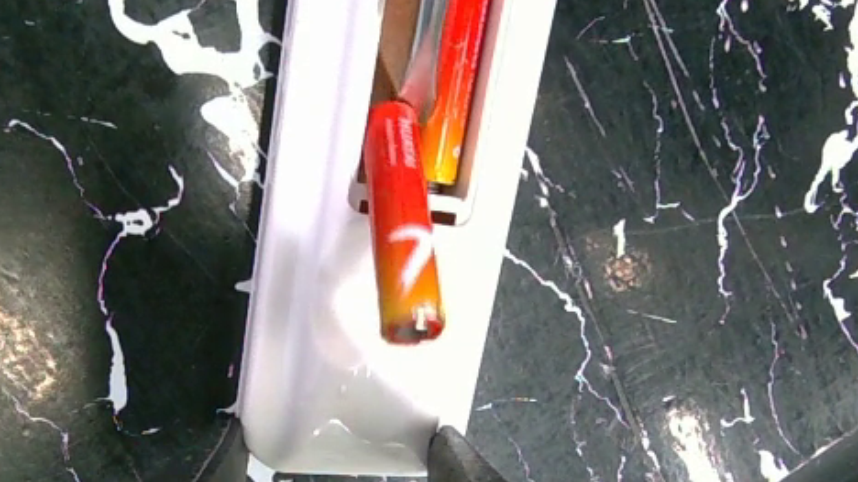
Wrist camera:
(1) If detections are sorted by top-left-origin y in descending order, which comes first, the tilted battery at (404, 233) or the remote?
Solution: the remote
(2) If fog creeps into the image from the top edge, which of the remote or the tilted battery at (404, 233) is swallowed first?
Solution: the tilted battery
